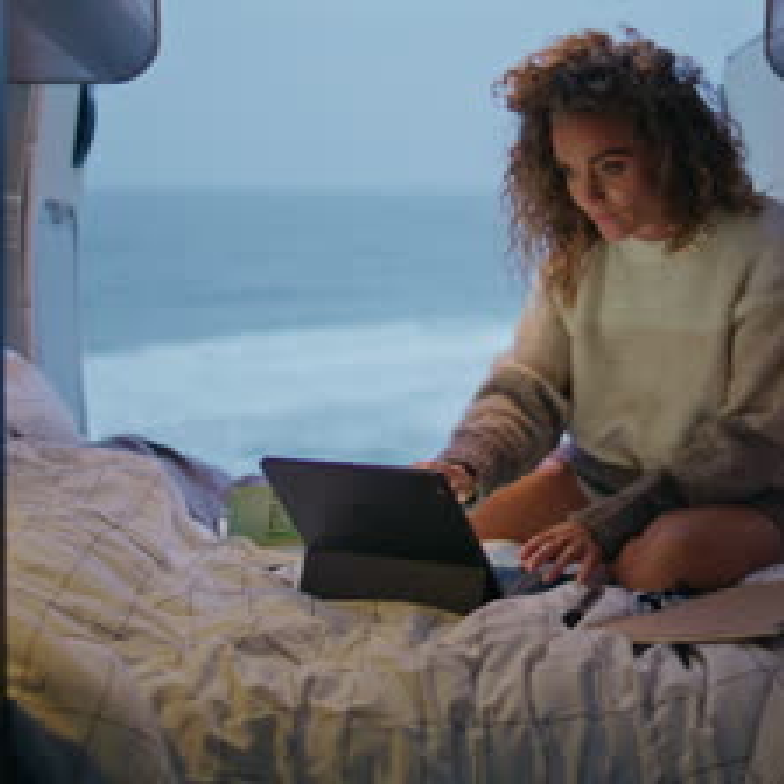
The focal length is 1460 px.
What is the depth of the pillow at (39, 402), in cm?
346.8
